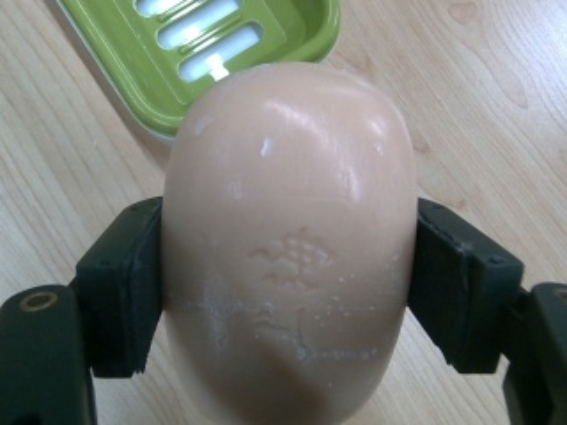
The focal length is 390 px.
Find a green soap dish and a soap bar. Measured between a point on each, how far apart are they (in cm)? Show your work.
Green soap dish: pixel (167, 46), depth ≈ 17.6 cm
Soap bar: pixel (289, 209), depth ≈ 7.4 cm
Offset in the image plane ≈ 8.9 cm
Depth offset = 17.6 − 7.4 = 10.2 cm
Distance = √(offset in the image plane² + depth offset²) = √(8.9² + 10.2²) = 13.5 cm
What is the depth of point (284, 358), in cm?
8.0
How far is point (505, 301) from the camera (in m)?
0.070
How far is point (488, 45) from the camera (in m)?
0.193
